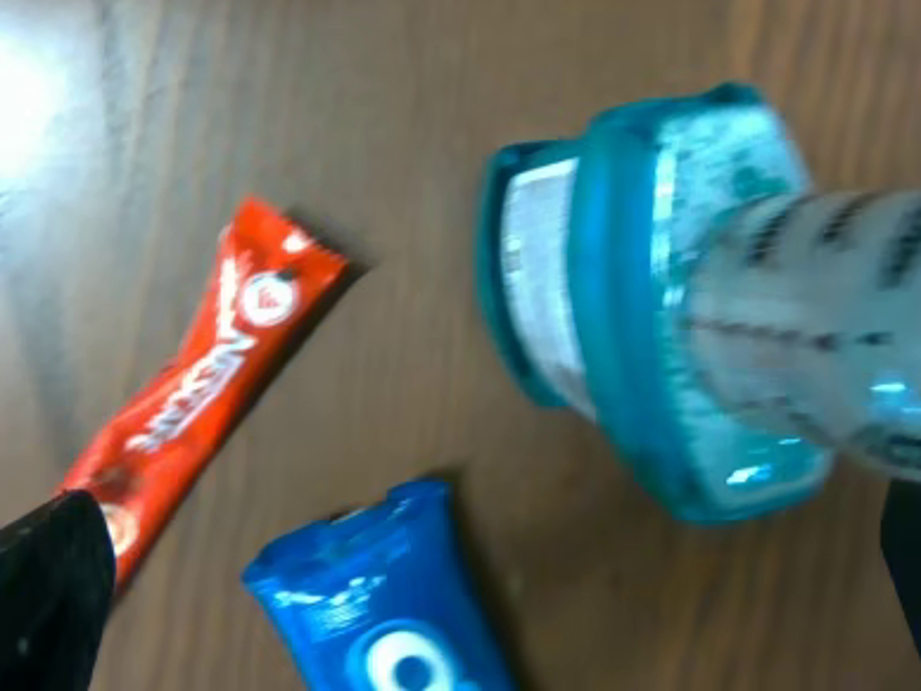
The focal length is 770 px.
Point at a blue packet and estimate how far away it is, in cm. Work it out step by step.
Location: (357, 582)
Edges: (289, 643), (469, 583)
Apparent size = √((469 - 289)² + (643 - 583)²) = 190 px
True size ≈ 5.4 cm
Distance = focal length · true size / apparent size = 770 · 5.4 / 190 = 21.9 cm
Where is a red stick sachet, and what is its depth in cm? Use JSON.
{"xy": [141, 464], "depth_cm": 21.6}
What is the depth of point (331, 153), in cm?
23.3
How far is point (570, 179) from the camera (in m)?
0.152
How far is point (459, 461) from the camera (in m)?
0.246
